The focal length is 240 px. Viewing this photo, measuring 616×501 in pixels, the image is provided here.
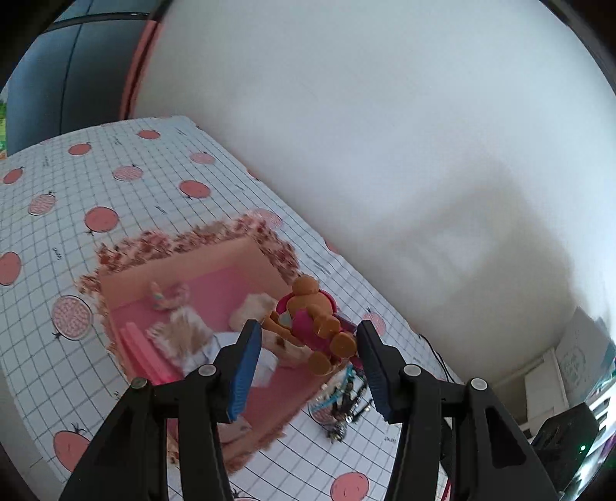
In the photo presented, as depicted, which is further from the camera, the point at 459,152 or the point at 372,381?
the point at 459,152

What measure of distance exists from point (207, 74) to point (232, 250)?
0.71m

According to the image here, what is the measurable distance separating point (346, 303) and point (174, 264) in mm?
339

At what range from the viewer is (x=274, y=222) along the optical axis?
20.52 inches

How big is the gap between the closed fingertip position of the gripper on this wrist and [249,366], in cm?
4.7

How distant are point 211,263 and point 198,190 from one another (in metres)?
0.22

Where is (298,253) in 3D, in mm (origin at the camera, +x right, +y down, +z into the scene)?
(-17, -24, 501)

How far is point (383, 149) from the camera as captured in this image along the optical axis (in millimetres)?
446

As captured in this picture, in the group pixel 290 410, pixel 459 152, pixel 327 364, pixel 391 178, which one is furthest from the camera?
pixel 391 178

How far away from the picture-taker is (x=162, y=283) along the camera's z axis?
0.28 m

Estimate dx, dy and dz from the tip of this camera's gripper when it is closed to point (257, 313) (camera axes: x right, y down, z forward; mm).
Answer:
(-64, 30, 173)

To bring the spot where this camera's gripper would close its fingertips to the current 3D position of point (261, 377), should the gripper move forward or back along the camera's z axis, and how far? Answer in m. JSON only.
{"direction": "forward", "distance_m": 0.110}

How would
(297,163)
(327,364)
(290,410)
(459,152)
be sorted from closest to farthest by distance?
(327,364), (290,410), (459,152), (297,163)

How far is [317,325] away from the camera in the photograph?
0.12 meters

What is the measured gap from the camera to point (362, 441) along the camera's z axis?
1.022ft

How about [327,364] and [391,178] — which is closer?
[327,364]

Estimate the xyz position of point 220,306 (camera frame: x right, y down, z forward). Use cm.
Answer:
(-12.4, 6.1, 32.4)

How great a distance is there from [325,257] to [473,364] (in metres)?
0.58

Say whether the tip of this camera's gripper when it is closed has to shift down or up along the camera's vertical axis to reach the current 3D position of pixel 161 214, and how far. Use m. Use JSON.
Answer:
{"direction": "up", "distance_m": 0.128}

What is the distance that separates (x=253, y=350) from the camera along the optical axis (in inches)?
3.87

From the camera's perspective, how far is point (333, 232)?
0.59 m

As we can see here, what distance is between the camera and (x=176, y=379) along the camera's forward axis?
222 millimetres

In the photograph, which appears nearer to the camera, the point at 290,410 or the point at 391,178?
the point at 290,410

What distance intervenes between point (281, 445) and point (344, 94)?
67.2cm

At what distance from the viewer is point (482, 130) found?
1.056 feet

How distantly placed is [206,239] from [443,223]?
0.46 meters

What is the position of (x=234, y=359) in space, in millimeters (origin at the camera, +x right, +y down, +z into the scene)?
(-27, 36, 82)
